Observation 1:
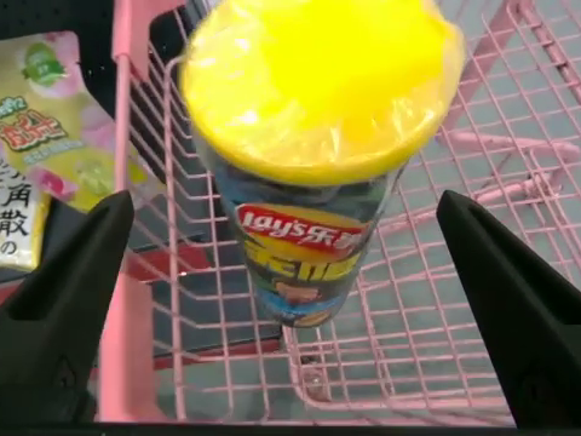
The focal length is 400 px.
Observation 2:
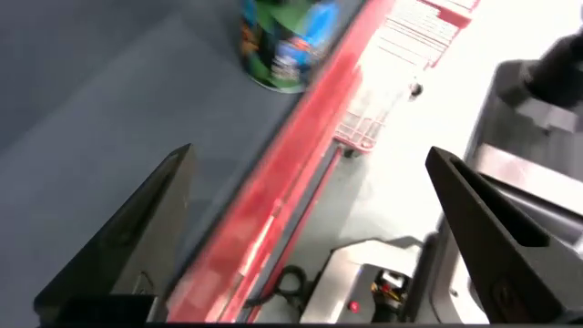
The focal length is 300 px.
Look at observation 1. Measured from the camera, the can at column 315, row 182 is 93 millimeters away.
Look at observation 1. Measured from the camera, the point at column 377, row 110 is 92 millimeters away.
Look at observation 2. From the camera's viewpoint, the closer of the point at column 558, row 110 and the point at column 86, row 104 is the point at column 86, row 104.
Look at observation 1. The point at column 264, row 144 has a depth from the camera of 91 millimeters.
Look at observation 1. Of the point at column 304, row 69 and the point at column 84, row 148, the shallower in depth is the point at column 304, row 69.
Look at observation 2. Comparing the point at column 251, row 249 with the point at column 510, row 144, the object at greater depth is the point at column 510, row 144.
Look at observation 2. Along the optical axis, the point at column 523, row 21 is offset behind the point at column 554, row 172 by 1359 millimeters.
